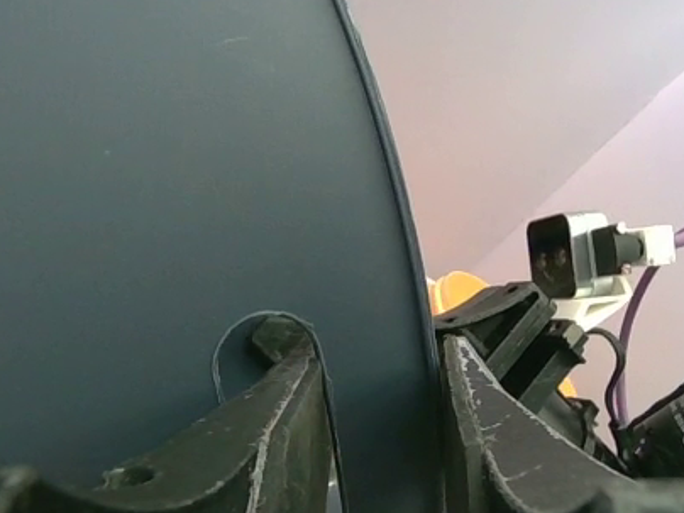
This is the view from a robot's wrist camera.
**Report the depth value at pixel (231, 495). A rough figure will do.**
The camera is 0.07 m from pixel (231, 495).

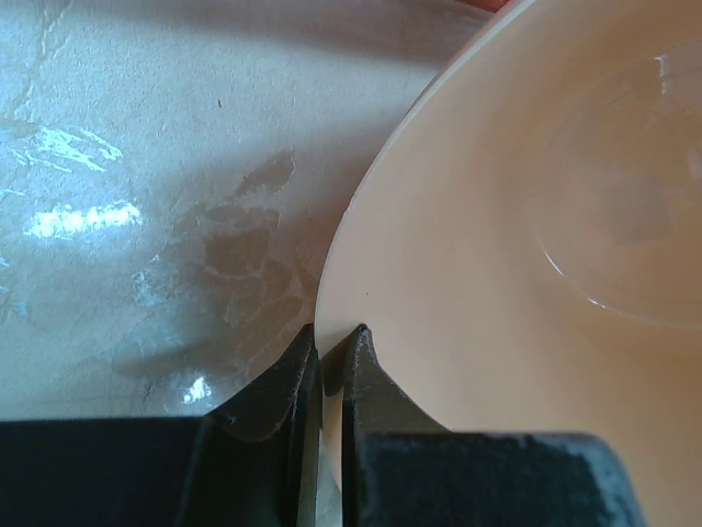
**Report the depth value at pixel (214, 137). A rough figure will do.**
The camera is 0.18 m from pixel (214, 137).

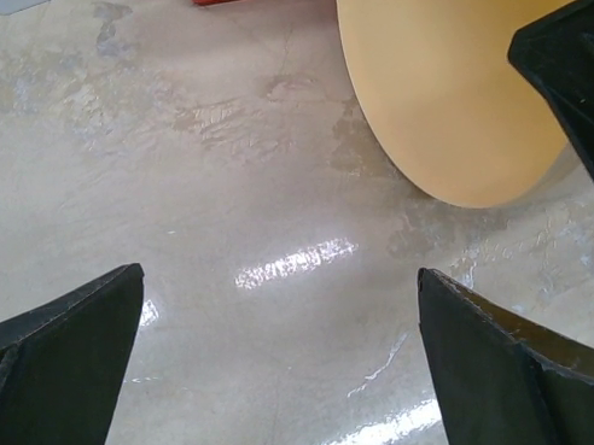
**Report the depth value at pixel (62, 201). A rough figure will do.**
The camera is 0.35 m from pixel (62, 201).

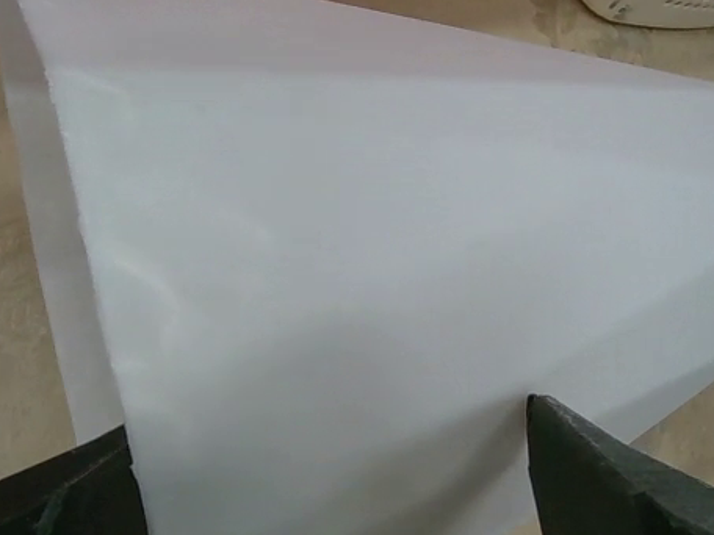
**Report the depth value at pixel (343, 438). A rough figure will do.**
The camera is 0.11 m from pixel (343, 438).

